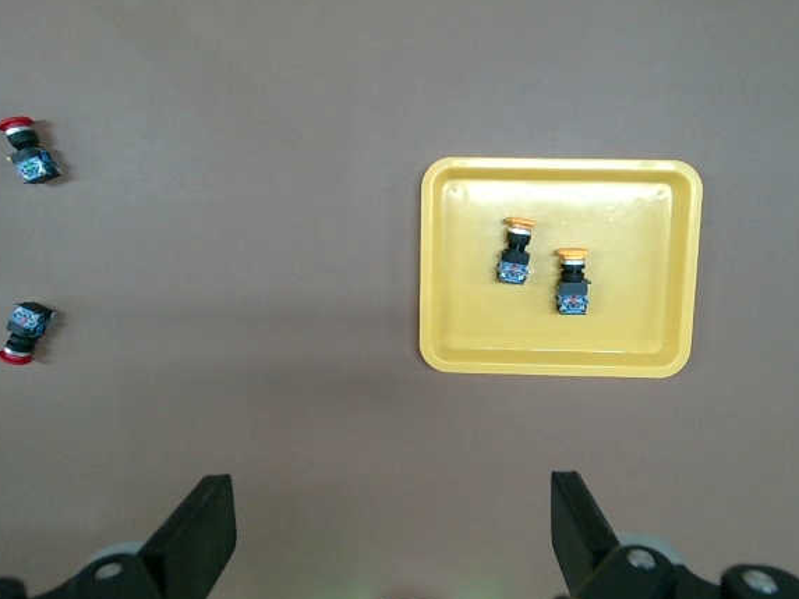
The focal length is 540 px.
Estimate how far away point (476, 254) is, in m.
0.684
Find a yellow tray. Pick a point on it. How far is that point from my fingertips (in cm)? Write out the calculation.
Where the fingertips would meet: at (393, 482), depth ≈ 16.4 cm
Yellow tray: at (628, 211), depth ≈ 66.9 cm
Ahead = object depth − fingertip depth = 66.9 − 16.4 = 50.5 cm
Right of the fingertips ≈ 25.9 cm
Down from the fingertips ≈ -15.4 cm
Distance = √(ahead² + right² + down²) = √(50.5² + 25.9² + (-15.4)²) = 58.8 cm
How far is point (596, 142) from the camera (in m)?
0.659
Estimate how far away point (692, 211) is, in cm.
64.2
